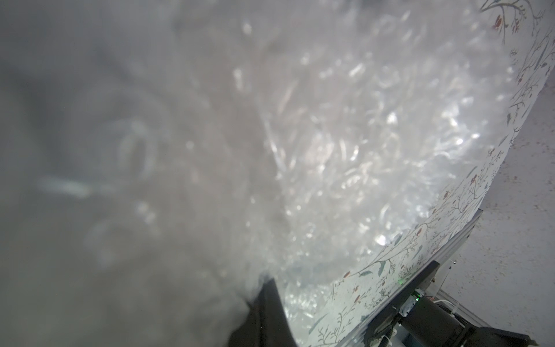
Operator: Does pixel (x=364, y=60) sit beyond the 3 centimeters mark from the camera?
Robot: Yes.
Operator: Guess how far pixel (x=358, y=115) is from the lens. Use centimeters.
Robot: 6.5 centimeters.
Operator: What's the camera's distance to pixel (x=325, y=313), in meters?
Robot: 0.182 meters.
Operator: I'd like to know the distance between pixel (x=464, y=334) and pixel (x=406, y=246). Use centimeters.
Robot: 19.7 centimeters.
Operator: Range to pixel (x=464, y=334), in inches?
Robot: 11.4 inches.
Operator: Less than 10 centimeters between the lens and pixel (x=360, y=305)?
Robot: No.
